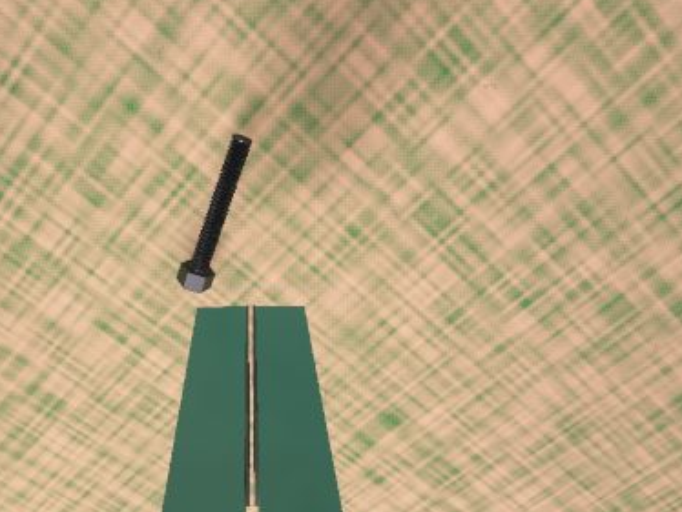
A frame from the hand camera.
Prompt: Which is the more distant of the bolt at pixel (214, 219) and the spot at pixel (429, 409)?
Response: the spot at pixel (429, 409)

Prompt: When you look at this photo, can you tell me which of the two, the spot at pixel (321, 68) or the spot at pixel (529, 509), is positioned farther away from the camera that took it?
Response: the spot at pixel (529, 509)

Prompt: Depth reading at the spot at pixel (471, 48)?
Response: 13 centimeters

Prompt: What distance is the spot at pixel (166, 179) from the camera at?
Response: 13 centimeters

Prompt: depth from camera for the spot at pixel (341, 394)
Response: 17 centimeters

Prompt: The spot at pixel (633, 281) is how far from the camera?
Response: 16 centimeters

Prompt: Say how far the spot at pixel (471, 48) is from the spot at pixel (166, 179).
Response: 7 centimeters

